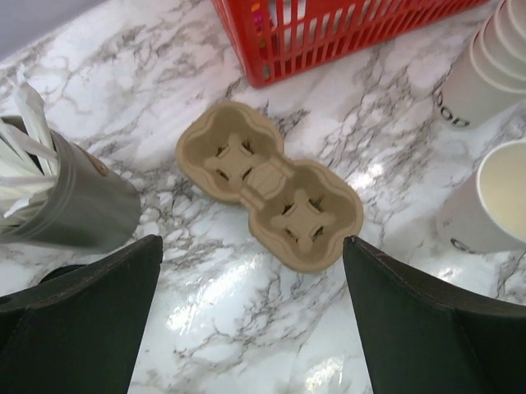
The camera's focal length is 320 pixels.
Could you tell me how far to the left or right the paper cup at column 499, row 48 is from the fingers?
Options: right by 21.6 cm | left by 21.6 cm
right by 21.6 cm
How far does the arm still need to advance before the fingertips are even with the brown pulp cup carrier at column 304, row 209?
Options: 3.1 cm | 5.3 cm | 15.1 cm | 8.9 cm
15.1 cm
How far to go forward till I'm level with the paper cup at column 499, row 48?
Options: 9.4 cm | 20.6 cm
20.6 cm
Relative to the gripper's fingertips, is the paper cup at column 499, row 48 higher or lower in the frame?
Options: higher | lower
higher
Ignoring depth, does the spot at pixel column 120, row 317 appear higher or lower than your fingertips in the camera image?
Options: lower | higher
lower
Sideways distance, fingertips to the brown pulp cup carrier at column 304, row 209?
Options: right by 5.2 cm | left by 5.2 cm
right by 5.2 cm
